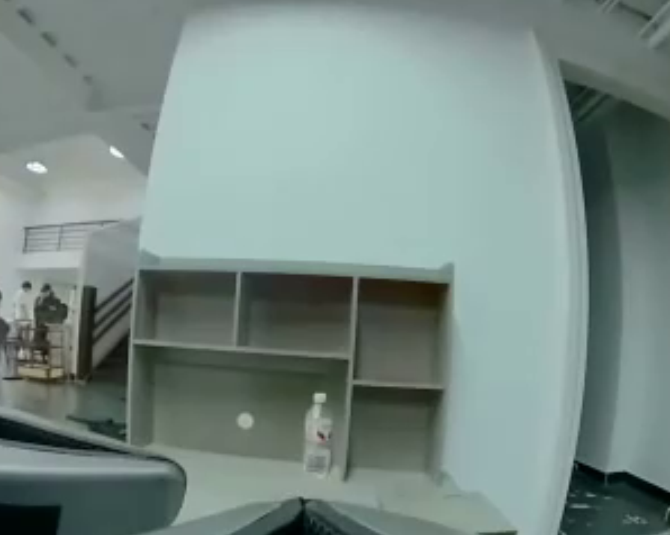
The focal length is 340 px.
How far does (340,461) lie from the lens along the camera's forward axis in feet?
2.564

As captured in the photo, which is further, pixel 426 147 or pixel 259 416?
pixel 426 147

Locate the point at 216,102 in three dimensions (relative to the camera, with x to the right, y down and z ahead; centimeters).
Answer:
(-41.6, -61.7, 117.5)

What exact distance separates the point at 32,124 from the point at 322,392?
10.984 feet

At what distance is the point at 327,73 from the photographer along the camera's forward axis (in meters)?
1.196

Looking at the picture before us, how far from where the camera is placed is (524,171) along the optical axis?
1.113 meters

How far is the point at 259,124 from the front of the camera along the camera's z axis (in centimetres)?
114.3

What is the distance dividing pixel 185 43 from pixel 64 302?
3945 millimetres

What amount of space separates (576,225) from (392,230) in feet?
2.161

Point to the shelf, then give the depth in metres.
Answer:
(291, 367), 0.935 metres

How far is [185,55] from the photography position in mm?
1249

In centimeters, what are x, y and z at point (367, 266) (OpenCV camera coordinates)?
(8.8, -0.4, 91.3)

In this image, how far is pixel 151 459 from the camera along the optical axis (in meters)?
0.096

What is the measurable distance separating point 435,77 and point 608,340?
6.370 ft

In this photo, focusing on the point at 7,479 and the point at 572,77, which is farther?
the point at 572,77

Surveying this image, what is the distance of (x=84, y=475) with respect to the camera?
6.8 centimetres

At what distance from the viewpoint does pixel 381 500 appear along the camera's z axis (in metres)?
0.577
